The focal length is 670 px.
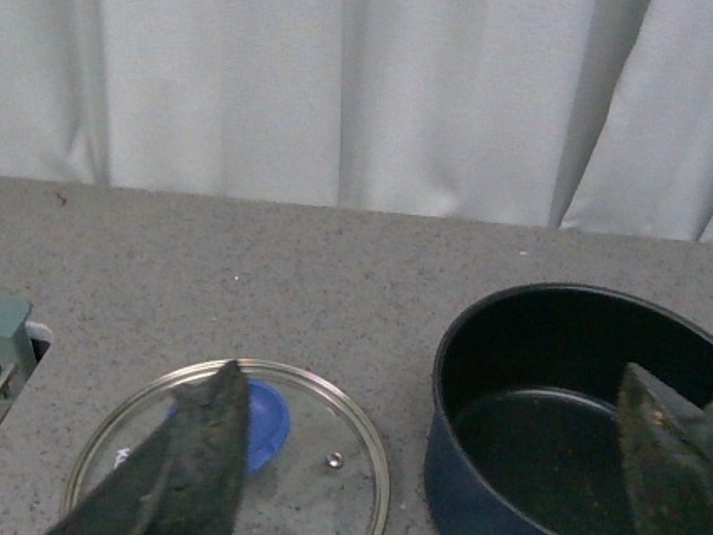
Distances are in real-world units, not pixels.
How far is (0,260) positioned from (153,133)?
159 mm

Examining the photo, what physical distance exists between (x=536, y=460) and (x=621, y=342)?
0.084 metres

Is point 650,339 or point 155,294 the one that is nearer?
point 650,339

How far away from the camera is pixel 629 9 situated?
488 millimetres

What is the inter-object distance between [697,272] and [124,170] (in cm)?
50.4

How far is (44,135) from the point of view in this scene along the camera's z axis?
57.7 cm

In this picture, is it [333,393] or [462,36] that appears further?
[462,36]

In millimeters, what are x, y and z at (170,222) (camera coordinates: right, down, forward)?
(-156, -38, 564)

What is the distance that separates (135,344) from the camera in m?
0.450

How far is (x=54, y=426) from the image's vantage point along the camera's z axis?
0.394 metres

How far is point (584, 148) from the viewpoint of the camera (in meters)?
0.553

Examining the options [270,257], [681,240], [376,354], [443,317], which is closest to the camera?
[376,354]

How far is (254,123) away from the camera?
1.809 feet

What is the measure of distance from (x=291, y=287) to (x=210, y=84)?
0.585 feet

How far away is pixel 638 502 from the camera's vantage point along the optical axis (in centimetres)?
9.0

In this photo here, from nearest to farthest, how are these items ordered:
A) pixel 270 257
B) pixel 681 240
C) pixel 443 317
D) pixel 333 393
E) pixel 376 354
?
pixel 333 393 < pixel 376 354 < pixel 443 317 < pixel 270 257 < pixel 681 240

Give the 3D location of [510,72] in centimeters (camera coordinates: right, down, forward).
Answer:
(11.7, -14.7, 50.4)

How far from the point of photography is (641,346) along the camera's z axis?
382 millimetres

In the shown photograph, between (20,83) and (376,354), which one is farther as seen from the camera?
(20,83)

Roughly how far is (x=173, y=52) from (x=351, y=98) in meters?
0.145

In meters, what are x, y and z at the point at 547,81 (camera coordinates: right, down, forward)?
(0.145, -0.141, 0.505)

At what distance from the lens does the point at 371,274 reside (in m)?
0.526

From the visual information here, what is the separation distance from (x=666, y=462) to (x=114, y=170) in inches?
23.10
